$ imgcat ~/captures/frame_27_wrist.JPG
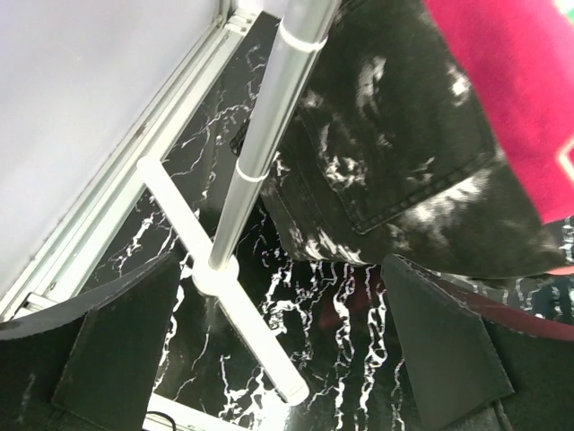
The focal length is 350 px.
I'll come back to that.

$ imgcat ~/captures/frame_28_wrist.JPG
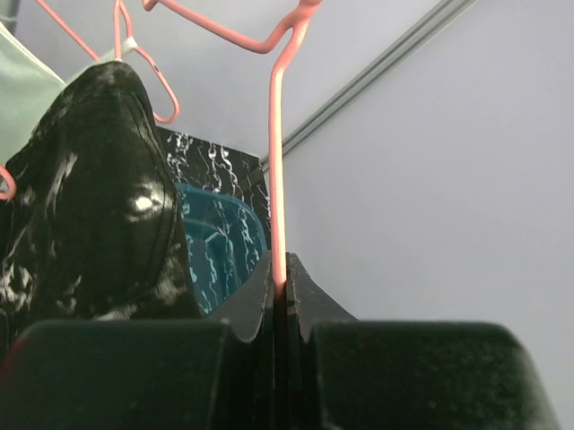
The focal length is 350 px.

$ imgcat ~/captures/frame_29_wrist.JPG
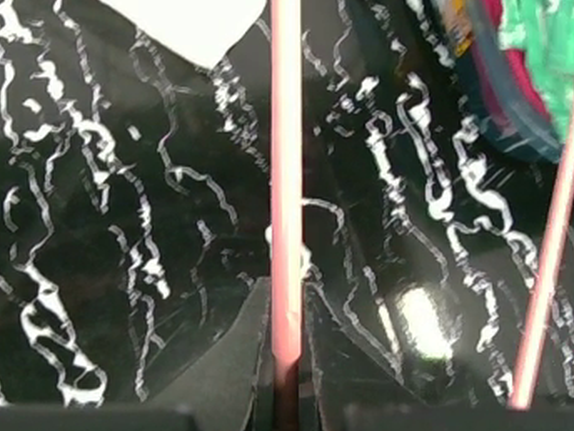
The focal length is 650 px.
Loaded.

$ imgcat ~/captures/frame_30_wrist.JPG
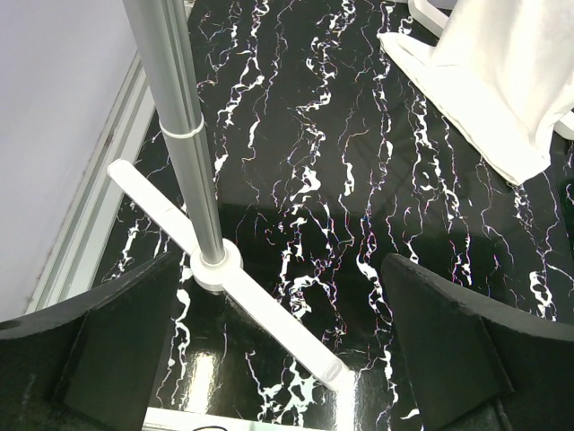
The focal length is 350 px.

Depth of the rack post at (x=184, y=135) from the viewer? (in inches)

about 7.3 inches

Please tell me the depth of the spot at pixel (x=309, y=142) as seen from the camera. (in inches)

about 19.7 inches

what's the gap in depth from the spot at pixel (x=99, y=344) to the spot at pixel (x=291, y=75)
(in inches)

about 18.4 inches

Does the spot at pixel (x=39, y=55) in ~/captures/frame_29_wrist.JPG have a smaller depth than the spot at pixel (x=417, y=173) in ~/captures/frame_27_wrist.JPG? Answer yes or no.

no

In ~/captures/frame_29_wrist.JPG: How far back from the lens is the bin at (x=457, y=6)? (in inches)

about 18.9 inches

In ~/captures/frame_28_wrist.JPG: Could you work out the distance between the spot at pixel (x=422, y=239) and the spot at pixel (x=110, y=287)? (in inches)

about 23.4 inches

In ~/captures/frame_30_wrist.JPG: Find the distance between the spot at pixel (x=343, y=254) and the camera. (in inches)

about 17.1 inches

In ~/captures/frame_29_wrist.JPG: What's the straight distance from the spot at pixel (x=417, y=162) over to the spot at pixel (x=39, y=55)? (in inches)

about 11.3 inches

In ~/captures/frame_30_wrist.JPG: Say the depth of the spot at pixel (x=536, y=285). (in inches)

about 17.0 inches

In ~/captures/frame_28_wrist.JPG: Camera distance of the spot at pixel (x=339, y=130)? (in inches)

about 32.7 inches

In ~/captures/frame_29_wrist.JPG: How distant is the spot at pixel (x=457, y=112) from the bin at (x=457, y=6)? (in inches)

about 3.4 inches

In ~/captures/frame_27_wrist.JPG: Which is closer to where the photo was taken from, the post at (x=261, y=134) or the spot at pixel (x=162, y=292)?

the spot at pixel (x=162, y=292)

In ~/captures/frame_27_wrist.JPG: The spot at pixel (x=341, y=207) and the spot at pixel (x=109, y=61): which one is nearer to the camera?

the spot at pixel (x=341, y=207)

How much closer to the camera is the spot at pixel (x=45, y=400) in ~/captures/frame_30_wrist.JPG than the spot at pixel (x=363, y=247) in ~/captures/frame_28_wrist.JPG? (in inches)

26.7 inches

